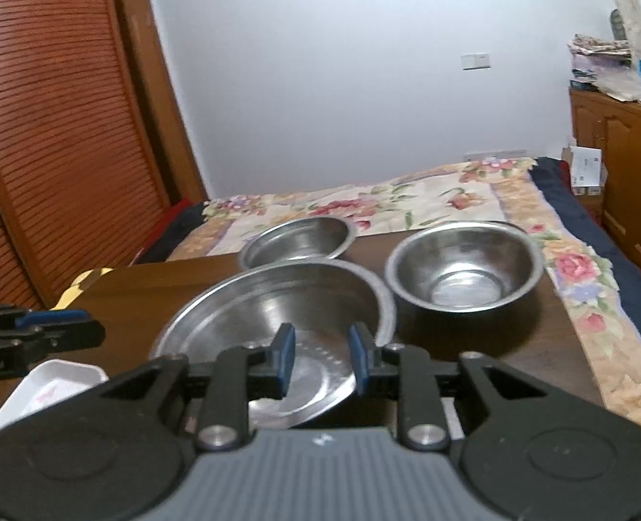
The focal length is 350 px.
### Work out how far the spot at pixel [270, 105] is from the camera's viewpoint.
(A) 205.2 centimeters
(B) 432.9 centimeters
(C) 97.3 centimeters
(A) 205.2 centimeters

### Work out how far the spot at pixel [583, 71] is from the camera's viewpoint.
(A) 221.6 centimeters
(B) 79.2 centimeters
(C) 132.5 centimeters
(C) 132.5 centimeters

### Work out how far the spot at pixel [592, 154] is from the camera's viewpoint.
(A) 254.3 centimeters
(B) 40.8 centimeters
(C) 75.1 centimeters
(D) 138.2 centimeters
(D) 138.2 centimeters

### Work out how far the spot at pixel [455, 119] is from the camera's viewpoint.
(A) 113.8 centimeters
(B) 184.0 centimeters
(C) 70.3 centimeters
(B) 184.0 centimeters

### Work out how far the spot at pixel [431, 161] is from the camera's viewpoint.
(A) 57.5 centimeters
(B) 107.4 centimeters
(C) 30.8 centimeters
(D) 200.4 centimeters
(D) 200.4 centimeters

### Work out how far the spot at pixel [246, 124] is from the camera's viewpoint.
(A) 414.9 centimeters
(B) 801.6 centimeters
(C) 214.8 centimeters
(C) 214.8 centimeters

